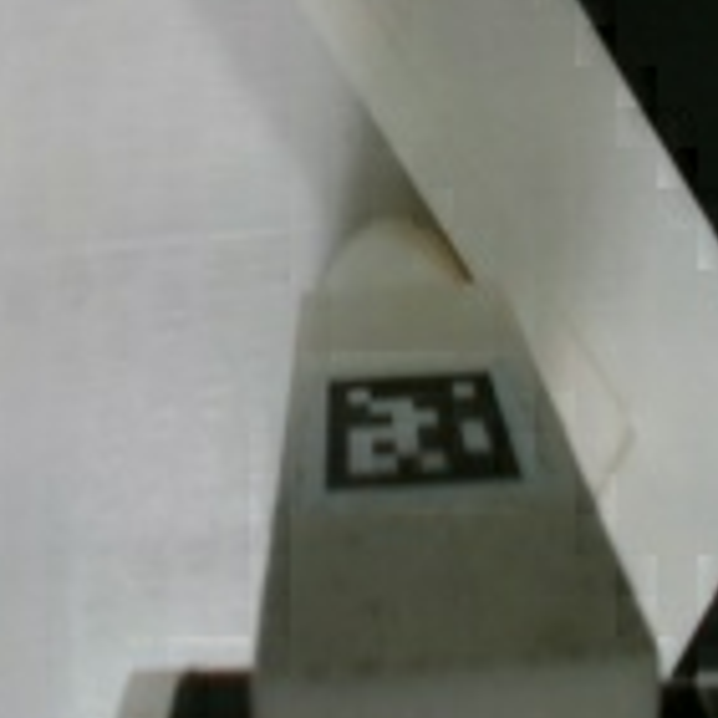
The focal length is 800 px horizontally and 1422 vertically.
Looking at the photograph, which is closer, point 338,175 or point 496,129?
point 496,129

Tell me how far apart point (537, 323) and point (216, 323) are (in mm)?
61

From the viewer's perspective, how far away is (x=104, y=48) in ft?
0.468

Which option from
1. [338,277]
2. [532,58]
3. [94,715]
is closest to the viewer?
[532,58]

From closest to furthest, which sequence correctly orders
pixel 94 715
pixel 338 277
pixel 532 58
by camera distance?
pixel 532 58
pixel 338 277
pixel 94 715

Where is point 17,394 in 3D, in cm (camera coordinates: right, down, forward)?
(-6.4, 0.4, 15.3)

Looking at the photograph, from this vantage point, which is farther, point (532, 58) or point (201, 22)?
point (201, 22)

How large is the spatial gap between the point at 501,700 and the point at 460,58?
0.068 meters

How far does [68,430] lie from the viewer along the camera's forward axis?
15.4 centimetres

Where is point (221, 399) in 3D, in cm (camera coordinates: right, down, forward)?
(-2.6, 0.4, 15.2)

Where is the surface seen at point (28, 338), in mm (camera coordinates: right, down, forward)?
(-61, -2, 151)

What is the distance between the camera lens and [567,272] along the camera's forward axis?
12.0cm

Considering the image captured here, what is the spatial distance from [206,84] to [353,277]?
33 millimetres

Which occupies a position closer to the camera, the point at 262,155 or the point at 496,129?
the point at 496,129

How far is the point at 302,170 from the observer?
145 mm

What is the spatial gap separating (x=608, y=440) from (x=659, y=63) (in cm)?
4.4

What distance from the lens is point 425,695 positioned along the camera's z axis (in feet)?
0.197

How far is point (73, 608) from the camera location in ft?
0.524

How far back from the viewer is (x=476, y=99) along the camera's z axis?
0.117m

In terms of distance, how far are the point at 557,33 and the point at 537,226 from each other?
0.016 metres

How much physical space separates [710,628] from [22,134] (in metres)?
0.141

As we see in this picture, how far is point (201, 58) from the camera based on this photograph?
0.143m

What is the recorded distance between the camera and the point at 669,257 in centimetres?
12.0
